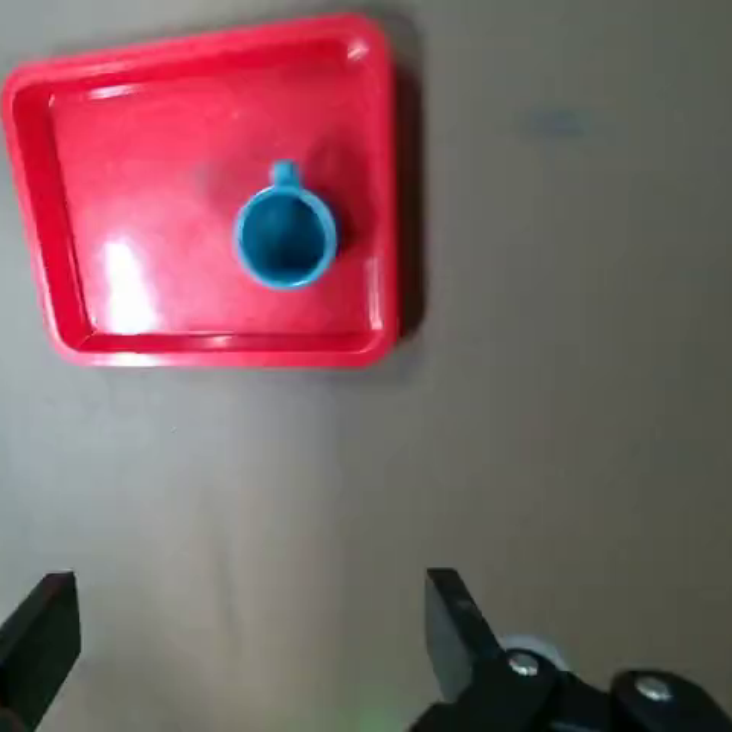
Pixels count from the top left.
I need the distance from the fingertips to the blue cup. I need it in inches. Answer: Around 15.0 inches, I'd say.
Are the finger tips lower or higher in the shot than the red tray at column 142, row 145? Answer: The finger tips are lower in the shot.
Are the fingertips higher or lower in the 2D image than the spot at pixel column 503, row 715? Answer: In the 2D image, the fingertips appear higher than the spot at pixel column 503, row 715.
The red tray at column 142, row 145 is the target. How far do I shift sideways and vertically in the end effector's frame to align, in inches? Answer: Shift 4.7 inches left and 8.1 inches up.
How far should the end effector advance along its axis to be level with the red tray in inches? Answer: 15.0 inches ahead.
